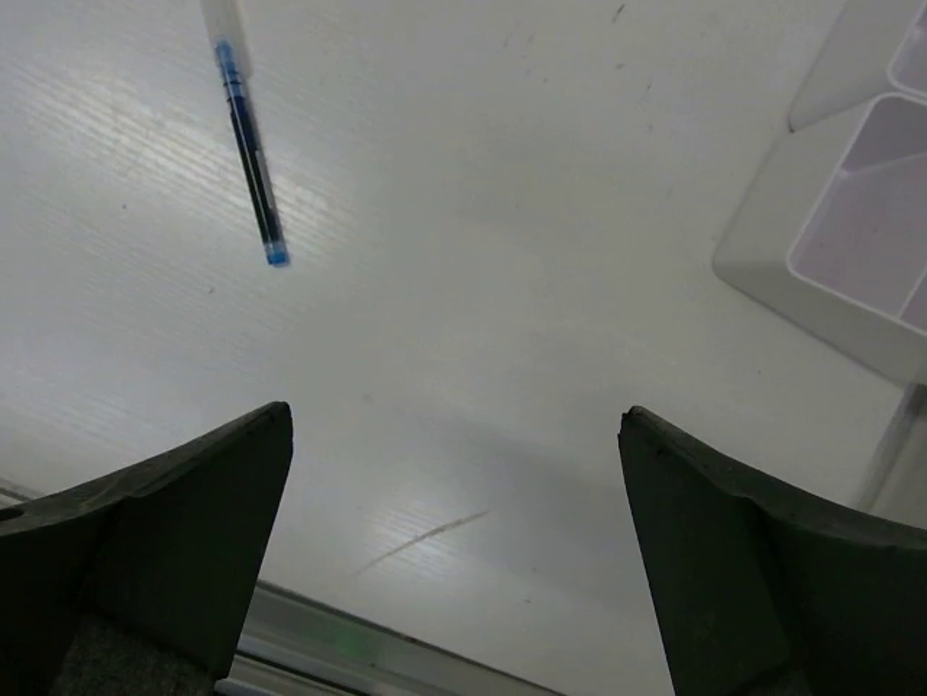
How big is the gap between the gripper tips and the blue pen at pixel <249, 160>?
0.212 m
How far is the fingertip position from the tray at pixel <855, 247>?
0.256 m
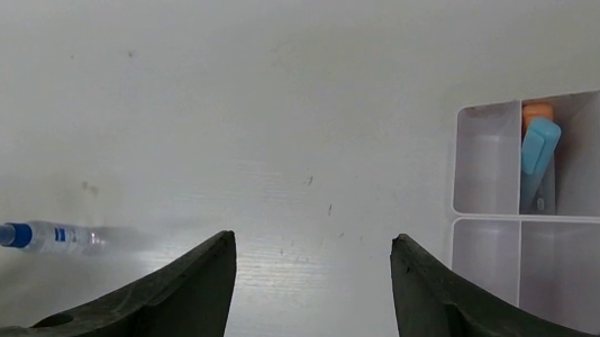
How big is the gap between the gripper tips and the tray at pixel <527, 218>?
0.231 m
